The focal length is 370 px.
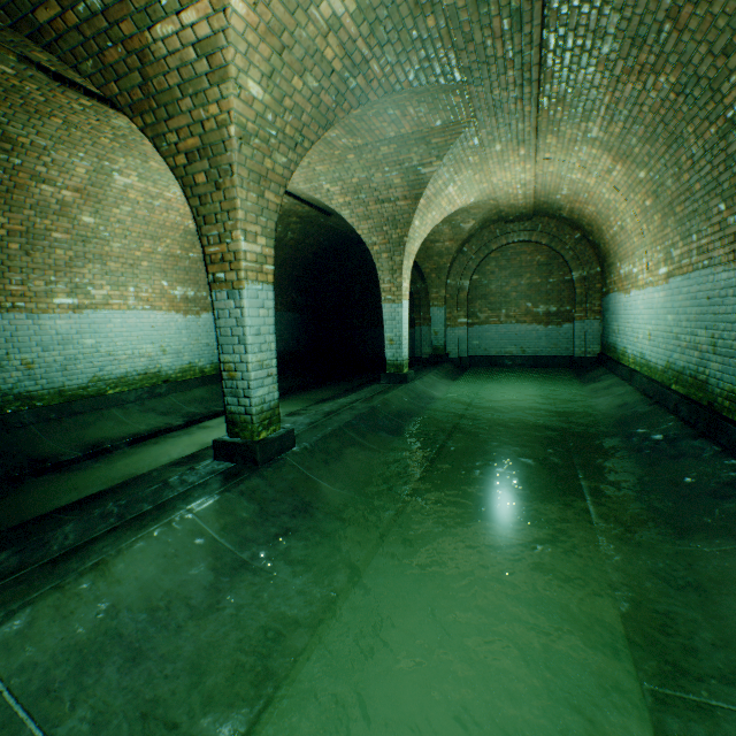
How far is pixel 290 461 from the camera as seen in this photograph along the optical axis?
397cm

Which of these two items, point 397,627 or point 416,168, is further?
point 416,168

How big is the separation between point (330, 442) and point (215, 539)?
2047 millimetres

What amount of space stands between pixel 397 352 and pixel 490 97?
4901 millimetres

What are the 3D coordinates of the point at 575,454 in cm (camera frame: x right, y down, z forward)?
(262, 110, 465)

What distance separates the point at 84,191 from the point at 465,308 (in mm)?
10212

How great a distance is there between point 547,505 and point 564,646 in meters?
1.73

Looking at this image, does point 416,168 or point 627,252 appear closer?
point 416,168

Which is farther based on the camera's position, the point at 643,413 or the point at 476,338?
the point at 476,338

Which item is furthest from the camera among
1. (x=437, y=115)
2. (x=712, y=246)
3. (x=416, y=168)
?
(x=416, y=168)

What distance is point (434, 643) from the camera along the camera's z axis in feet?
7.14

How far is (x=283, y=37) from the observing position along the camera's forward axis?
3.04 m

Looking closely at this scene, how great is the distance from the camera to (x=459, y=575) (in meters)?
2.74

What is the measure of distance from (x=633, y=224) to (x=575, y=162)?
1574mm

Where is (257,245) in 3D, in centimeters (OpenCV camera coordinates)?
(-114, -125, 377)

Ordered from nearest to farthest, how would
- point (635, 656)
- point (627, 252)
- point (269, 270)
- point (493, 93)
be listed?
point (635, 656) → point (269, 270) → point (493, 93) → point (627, 252)

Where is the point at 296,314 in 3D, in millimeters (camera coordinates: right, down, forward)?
(-2559, -1904, 13102)

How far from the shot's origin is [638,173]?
18.2 feet

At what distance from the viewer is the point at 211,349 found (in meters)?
9.63

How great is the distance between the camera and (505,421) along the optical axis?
6.70 metres

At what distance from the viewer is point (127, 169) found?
20.6ft

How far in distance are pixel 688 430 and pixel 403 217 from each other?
5.80 m

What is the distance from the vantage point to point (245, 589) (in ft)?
8.02
